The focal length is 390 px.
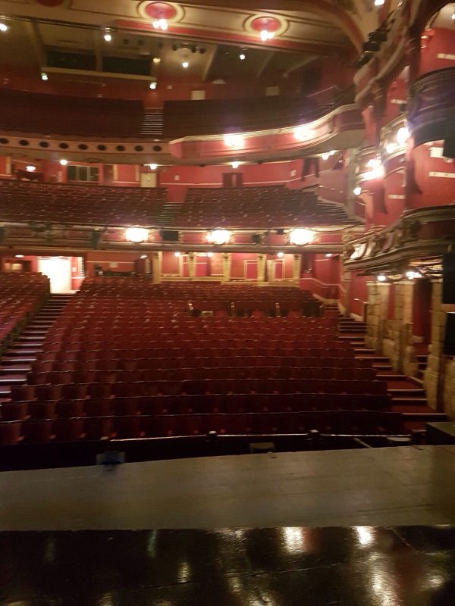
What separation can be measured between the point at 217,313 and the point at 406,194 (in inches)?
227

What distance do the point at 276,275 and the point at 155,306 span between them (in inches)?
269

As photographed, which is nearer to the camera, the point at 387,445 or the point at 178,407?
the point at 387,445

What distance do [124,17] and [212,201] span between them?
6.44m

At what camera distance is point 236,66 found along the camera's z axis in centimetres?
1587

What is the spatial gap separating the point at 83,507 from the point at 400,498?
70.2 inches

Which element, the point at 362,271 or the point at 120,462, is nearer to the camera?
the point at 120,462

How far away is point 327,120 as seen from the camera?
11789 millimetres

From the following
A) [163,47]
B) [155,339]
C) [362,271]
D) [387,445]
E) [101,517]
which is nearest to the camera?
[101,517]

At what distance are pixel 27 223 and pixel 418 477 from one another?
42.4 feet

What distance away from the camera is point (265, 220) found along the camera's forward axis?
1341 cm

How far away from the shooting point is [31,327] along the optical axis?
8453 mm

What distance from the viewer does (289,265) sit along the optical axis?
14875 mm

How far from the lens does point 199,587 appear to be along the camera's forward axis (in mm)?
1438

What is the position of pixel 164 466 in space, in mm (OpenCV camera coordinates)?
(-435, 1128, 2648)

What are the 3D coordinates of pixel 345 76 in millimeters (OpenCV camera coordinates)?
(4039, -7780, 13203)

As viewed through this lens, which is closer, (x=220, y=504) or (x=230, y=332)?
(x=220, y=504)

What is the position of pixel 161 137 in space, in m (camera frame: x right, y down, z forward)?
(-2.56, -6.47, 15.04)

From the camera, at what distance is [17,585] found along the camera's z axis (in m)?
1.43

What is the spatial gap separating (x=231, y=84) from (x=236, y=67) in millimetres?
751

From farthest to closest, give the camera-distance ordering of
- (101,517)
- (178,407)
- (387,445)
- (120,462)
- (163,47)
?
1. (163,47)
2. (178,407)
3. (387,445)
4. (120,462)
5. (101,517)

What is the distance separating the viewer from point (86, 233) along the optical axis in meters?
12.8

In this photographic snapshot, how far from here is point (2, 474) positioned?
2574mm
